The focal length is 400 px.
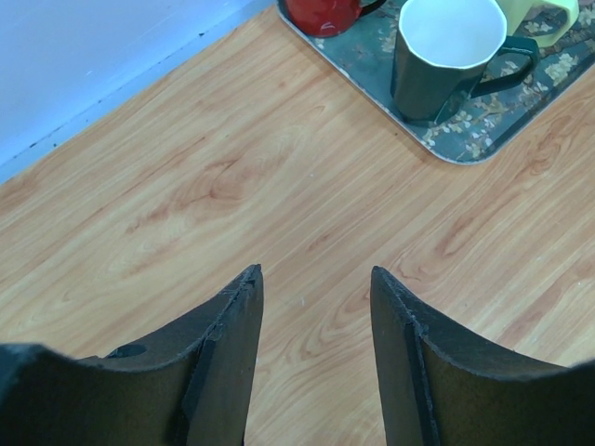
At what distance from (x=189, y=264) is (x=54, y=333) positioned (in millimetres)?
134

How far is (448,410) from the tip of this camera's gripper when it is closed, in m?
0.091

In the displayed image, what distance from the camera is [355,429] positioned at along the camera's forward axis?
1.076 ft

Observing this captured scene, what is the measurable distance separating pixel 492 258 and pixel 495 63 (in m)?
0.193

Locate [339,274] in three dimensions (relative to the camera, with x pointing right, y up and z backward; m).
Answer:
(0.039, -0.048, -0.370)

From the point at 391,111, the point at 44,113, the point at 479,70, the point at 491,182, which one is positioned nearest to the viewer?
the point at 479,70

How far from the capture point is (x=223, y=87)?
44.4 centimetres

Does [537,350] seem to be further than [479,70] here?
Yes

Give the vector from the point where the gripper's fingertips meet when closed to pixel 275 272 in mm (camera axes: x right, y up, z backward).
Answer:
(-27, -27, -226)

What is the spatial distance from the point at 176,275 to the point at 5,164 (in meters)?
0.244

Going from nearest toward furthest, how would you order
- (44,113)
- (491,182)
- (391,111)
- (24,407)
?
(24,407) → (491,182) → (391,111) → (44,113)

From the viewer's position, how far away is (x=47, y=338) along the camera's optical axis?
1.224 ft

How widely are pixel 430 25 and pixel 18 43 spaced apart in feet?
1.167

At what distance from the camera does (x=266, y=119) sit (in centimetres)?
42.8

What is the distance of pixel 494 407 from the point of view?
0.048 metres

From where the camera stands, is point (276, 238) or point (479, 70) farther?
point (276, 238)

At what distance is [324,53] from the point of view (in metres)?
0.441

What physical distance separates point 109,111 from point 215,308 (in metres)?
0.414

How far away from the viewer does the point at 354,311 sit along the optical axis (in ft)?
1.175

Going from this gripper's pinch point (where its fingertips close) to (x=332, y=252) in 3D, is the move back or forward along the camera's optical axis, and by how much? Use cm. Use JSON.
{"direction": "forward", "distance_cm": 22.8}

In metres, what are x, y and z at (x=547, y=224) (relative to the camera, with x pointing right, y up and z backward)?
(0.238, -0.001, -0.368)

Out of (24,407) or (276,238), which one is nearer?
(24,407)

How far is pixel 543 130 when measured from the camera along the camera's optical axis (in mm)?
398

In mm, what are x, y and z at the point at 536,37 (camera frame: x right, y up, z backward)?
(229, 178, -370)

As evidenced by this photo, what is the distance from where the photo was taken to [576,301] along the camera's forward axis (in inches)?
13.53

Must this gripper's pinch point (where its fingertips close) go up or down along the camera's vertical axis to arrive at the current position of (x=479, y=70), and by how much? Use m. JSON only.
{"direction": "up", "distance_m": 0.138}
